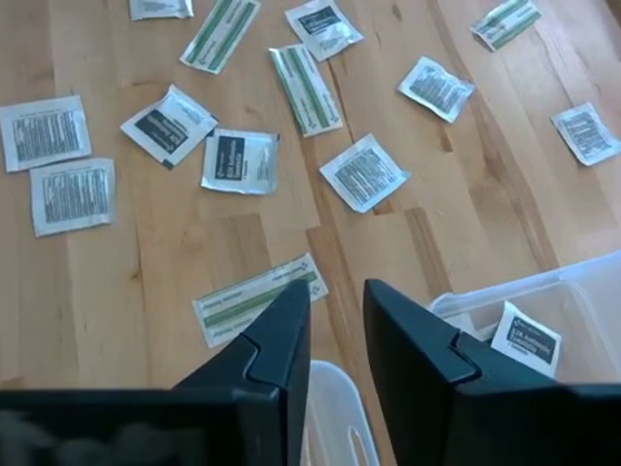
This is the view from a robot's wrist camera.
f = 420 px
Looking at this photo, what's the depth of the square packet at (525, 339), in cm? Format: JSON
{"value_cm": 30.5}
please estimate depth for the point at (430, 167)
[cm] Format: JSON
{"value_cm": 35.3}
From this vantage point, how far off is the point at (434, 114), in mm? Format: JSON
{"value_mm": 370}
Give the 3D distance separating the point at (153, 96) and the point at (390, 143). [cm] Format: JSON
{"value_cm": 19.4}
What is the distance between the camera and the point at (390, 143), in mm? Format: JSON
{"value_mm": 353}
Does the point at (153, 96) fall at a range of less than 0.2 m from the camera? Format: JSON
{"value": false}
